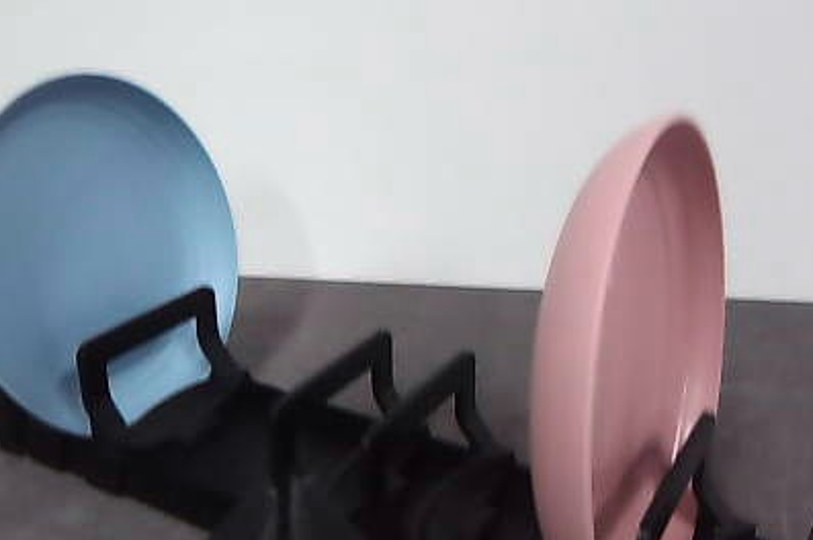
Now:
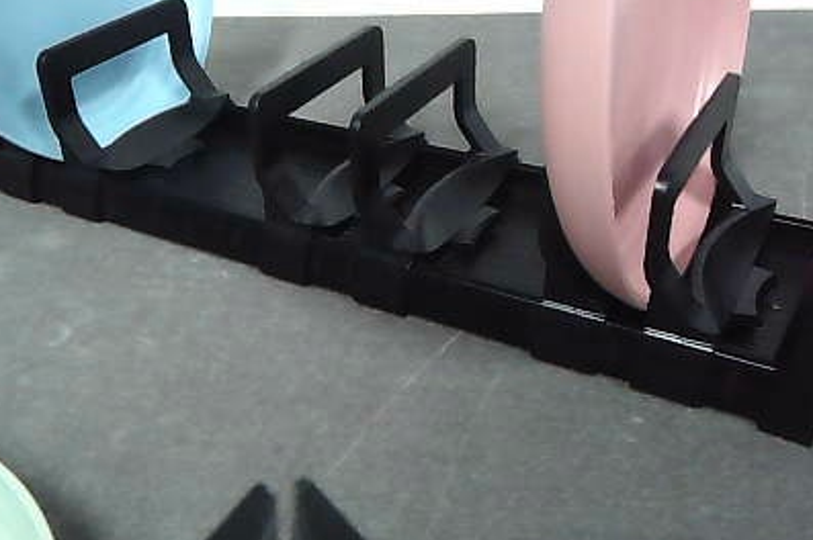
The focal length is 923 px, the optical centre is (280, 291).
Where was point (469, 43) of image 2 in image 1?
[470, 359]
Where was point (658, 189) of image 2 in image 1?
[641, 538]
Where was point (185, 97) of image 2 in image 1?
[206, 371]
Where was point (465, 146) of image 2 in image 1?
[465, 442]
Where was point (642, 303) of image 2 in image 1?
out of view
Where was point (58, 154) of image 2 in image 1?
[87, 432]
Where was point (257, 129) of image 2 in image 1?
[275, 436]
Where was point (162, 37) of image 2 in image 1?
[190, 319]
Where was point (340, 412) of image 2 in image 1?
out of view
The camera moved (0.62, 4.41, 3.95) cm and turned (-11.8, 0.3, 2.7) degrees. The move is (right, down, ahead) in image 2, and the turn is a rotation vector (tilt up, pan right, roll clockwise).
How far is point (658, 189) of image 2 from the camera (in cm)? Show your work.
In image 1: (641, 538)
Lens distortion: small
Without the rotation = (641, 538) rotated by (11.8, -0.3, -2.7) degrees = (631, 326)
Disparity in y = 326 - 189 = 137 px
Pixels from centre = 326 - 291 = 35 px
Depth = (focal length * move down - pixels from centre * move ahead) / disparity = (923 * 4.41 - 35 * 3.95) / 137 = (4070.43 - 138.25) / 137 = 3932.18 / 137 = 28.7 cm
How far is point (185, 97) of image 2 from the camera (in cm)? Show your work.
In image 1: (206, 371)
Lens distortion: small
Without the rotation = (206, 371) rotated by (11.8, -0.3, -2.7) degrees = (200, 184)
Disparity in y = 184 - 97 = 87 px
Pixels from centre = 184 - 291 = -107 px
Depth = (focal length * move down - pixels from centre * move ahead) / disparity = (923 * 4.41 - (-107) * 3.95) / 87 = (4070.43 - (-422.65)) / 87 = 4493.08 / 87 = 51.6 cm
